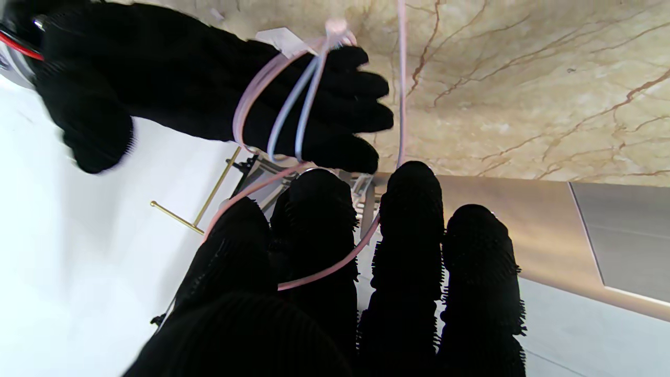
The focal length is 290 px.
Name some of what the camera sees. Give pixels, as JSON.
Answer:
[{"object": "earphone cable", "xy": [292, 100]}]

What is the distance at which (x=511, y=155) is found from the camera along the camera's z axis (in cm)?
36.9

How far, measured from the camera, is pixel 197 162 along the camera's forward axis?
1.508 metres

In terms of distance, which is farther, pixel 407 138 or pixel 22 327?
pixel 22 327

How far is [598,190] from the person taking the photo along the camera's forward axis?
35.9 centimetres

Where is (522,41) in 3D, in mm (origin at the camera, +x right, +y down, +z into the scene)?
(160, -128, 231)

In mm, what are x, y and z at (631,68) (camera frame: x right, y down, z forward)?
(231, -99, 212)

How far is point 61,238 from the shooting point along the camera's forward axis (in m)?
1.238

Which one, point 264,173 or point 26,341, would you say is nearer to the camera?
point 264,173

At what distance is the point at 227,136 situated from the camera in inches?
6.06

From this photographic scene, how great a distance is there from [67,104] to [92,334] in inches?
69.17

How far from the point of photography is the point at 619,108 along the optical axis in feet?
0.805

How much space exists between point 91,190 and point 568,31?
5.390 feet

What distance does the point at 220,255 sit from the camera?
0.250 feet

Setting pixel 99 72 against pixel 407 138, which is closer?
pixel 99 72

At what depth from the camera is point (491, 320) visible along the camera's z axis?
86 millimetres

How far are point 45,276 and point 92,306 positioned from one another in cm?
23.7

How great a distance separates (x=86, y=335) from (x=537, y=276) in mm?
1791
